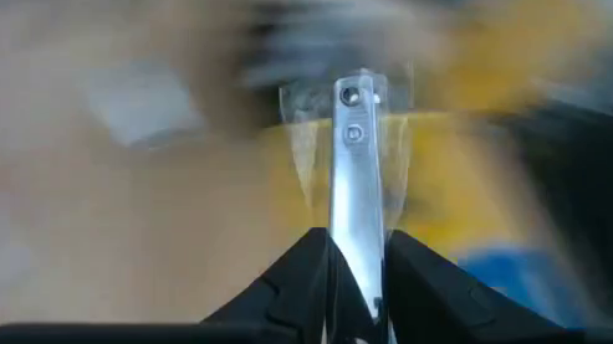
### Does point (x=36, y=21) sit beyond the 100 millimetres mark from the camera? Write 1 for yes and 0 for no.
1

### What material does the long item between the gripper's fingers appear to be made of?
It appears to be made of shiny metal.

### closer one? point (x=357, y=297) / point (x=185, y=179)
Point (x=357, y=297).

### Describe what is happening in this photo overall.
A black gripper holds up a shiny, silvery nail clipper that looks to be in a clear plastic wrapper. Behind it, the scene is heavily blurred, with a tan area on the left and yellow, blue and dark patches on the right.

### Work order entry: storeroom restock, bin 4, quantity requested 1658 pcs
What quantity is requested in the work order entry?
1658 pcs

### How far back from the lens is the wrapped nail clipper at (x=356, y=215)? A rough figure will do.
100 millimetres.

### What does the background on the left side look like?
It is a blurry, plain tan or light brown surface.

